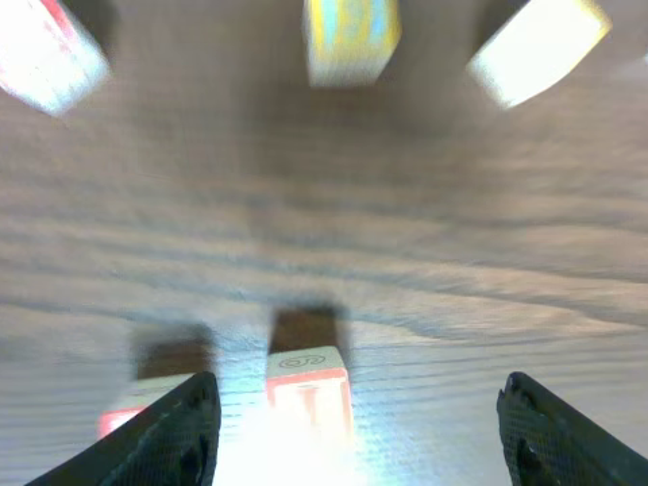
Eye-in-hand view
Where is the block at (22, 35) vertically relative to where my hand is pointing, in the wrist camera image?
Answer:
7.1 centimeters up
How far does the hand have to reach forward to get level with the block at (22, 35)?
Answer:
8.5 centimeters
Where is the block at (22, 35) left-right relative to the gripper fingers, and how far?
Answer:
10.8 centimeters left
